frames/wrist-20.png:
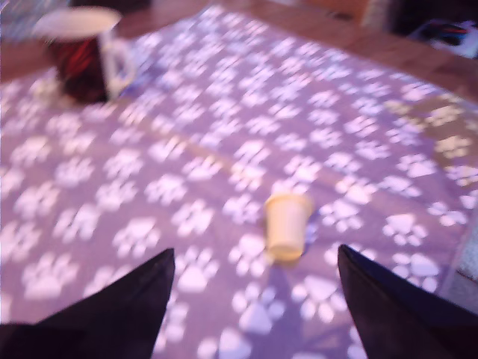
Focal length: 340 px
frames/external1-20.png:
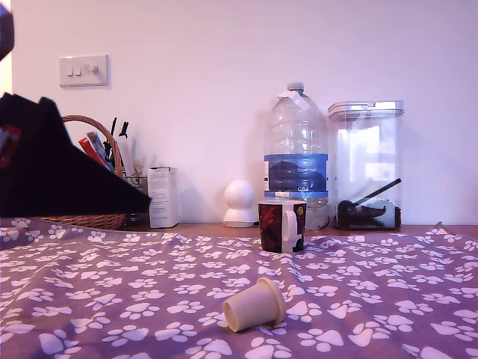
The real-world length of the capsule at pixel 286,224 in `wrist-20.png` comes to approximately 5 cm.
